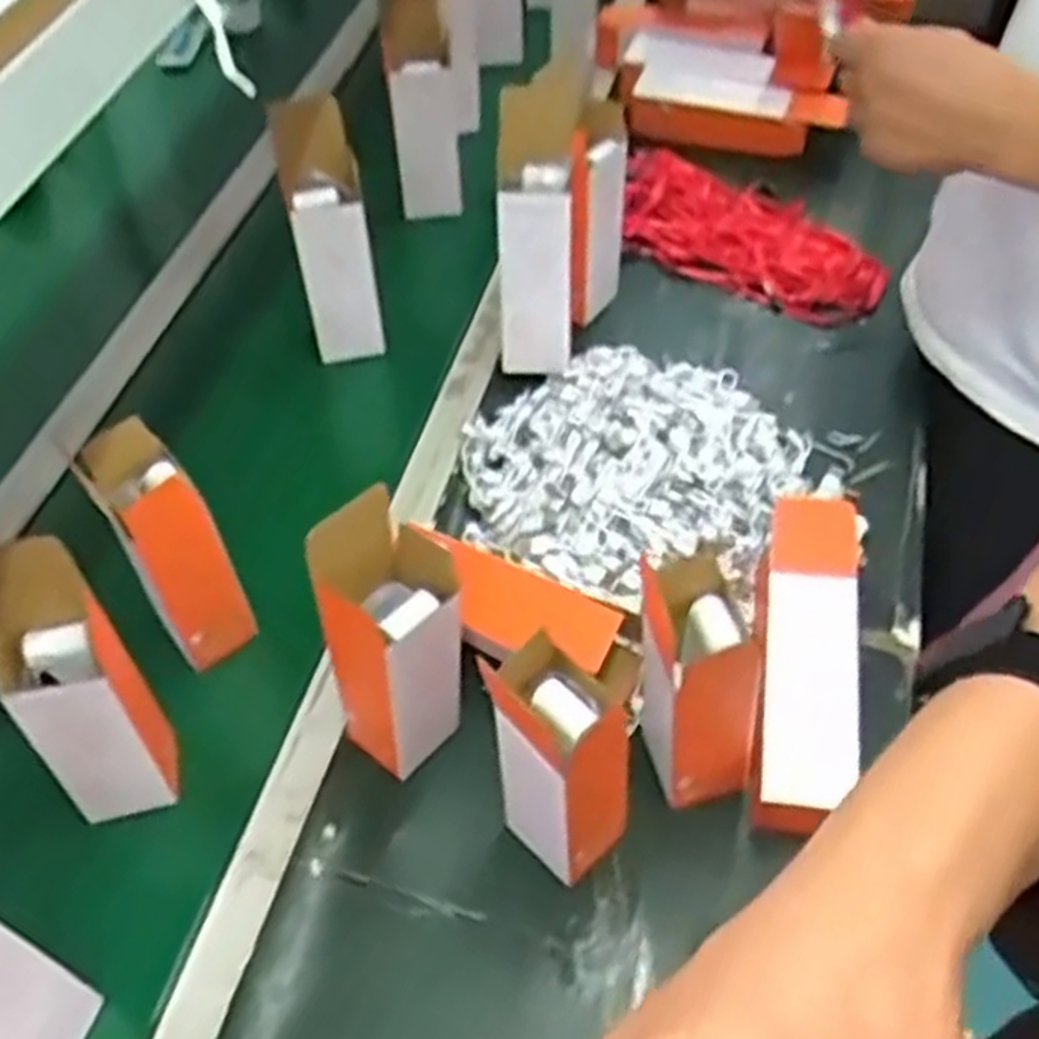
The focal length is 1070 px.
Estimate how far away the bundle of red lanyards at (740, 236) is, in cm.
114.2
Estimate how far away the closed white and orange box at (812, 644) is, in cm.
76.9
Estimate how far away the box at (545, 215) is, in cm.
96.9
